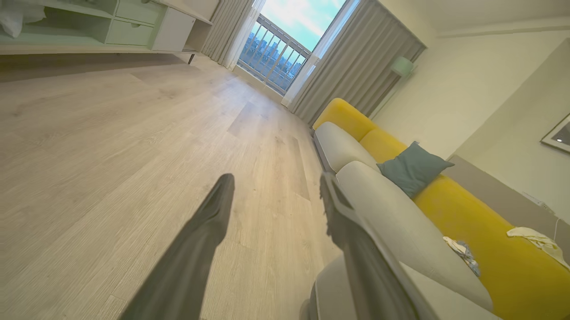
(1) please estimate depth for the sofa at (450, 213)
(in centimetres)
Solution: Around 146.1 cm.
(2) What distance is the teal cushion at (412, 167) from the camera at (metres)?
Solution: The camera is 1.831 m from the teal cushion at (412, 167).
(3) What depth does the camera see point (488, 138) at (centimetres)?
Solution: Maybe 203.3 cm.
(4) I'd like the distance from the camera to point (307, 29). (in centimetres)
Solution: 342.9 cm or so.
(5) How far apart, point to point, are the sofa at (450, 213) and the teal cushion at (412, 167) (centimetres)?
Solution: approx 47.4 cm
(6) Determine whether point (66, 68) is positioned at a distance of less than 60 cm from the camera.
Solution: no
